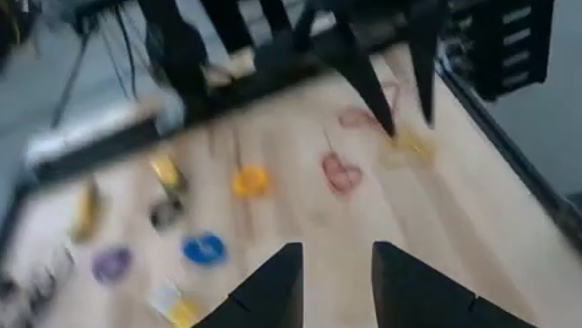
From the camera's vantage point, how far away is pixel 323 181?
1.839 feet

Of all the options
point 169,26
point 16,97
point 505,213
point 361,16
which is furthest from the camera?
point 16,97

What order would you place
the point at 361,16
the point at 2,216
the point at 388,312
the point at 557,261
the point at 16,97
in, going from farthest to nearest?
the point at 16,97 > the point at 2,216 > the point at 557,261 > the point at 361,16 > the point at 388,312

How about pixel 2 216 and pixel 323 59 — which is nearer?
pixel 323 59

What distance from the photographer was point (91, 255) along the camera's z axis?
0.620 metres

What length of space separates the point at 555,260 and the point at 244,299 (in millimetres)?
412

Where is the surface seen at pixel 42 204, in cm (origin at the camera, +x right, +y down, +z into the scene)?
(-43.1, 7.0, 75.3)

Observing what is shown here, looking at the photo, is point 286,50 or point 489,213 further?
point 489,213

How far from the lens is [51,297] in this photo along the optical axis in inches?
23.11

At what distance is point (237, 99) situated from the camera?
73.2cm

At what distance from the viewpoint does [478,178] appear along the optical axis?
18.95 inches

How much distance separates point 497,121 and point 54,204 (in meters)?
0.700

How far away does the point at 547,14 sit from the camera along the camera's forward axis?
70.0cm

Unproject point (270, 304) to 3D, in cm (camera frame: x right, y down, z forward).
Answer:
(-0.3, 2.3, 7.0)

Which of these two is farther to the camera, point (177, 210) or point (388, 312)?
point (177, 210)

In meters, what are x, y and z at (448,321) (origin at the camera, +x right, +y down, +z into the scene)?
(0.024, 0.024, 0.065)

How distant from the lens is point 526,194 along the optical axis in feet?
1.465

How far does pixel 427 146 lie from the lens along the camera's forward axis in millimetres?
539

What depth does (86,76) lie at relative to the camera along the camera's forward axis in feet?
11.358

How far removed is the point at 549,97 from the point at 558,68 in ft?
0.584

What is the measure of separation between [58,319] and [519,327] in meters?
0.622

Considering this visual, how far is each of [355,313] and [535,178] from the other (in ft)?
0.789

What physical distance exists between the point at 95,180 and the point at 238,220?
327 millimetres
